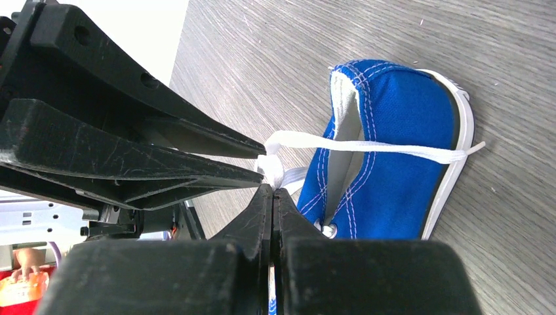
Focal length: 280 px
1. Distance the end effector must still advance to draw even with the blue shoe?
0.6 centimetres.
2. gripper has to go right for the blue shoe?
Yep.
